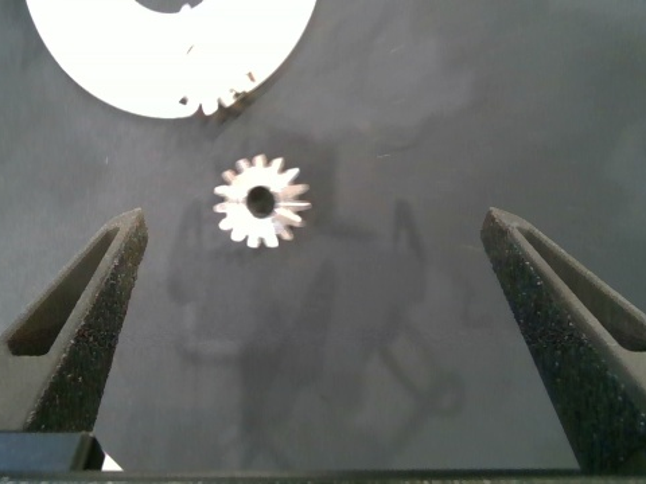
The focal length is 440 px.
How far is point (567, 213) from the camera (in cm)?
21.5
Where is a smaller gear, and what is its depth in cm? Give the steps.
Position in the image: (263, 206)
Opposite edges: (262, 155), (262, 241)
Span in pixels = 241 - 155 = 86 px
Actual span ≈ 3.9 cm
Distance = focal length × actual span / span in pixels = 440 × 3.9 / 86 = 20.0 cm
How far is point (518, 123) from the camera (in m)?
0.208
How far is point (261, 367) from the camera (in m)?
0.240
